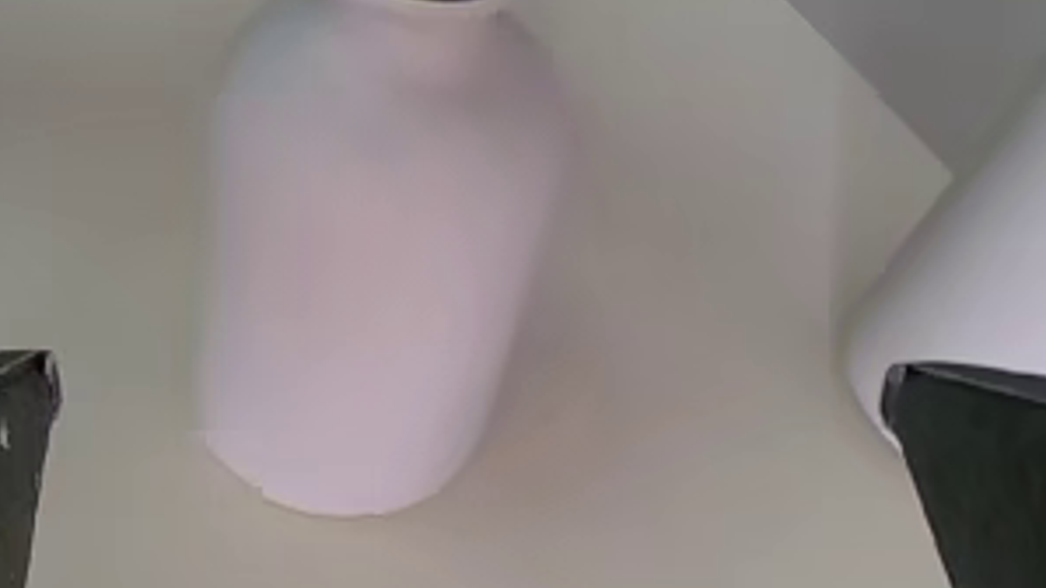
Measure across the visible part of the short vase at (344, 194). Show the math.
Actual size ≈ 7.1 cm
Opposite edges: (211, 187), (557, 206)
Size in pixels = √((557 - 211)² + (206 - 187)²) = 347 px
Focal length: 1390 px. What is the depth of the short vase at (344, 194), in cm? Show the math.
Depth = focal length · actual size / size in pixels = 1390 · 7.1 / 347 = 28.4 cm
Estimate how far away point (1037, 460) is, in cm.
8.5
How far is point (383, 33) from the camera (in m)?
0.251
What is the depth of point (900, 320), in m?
0.357
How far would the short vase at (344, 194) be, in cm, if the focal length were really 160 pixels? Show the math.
Depth = focal length · actual size / size in pixels = 160 · 7.1 / 347 = 3.3 cm
